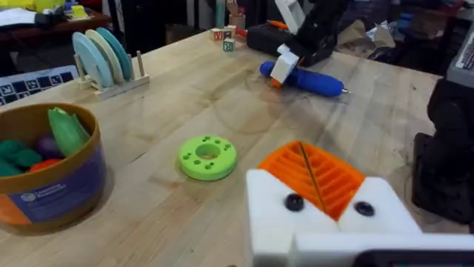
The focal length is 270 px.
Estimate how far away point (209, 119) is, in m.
0.521
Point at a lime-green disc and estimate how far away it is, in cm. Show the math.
Location: (208, 153)
Opposite edges: (178, 158), (236, 158)
Apparent size = 236 - 178 = 58 px
Physical size ≈ 8.5 cm
Distance = focal length × physical size / apparent size = 270 × 8.5 / 58 = 39.6 cm
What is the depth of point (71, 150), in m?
0.314
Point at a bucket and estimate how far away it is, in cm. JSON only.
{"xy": [49, 196], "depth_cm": 27.3}
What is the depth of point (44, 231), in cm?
30.6
